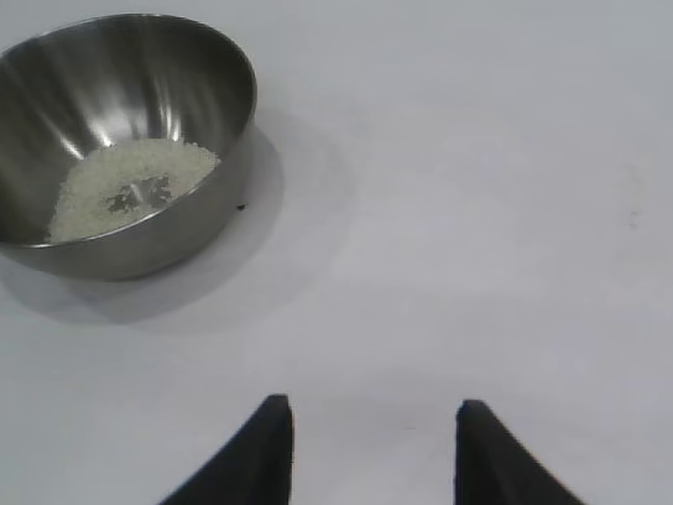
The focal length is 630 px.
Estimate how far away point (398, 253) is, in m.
0.34
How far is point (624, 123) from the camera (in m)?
0.38
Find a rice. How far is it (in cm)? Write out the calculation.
Pixel: (124, 180)
Edges: (56, 204), (217, 158)
Apparent span = √((217 − 56)² + (204 − 158)²) = 167 px
Physical span ≈ 9.2 cm
Distance from the camera = focal length × physical span / apparent span = 630 × 9.2 / 167 = 34.7 cm
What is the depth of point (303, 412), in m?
0.29
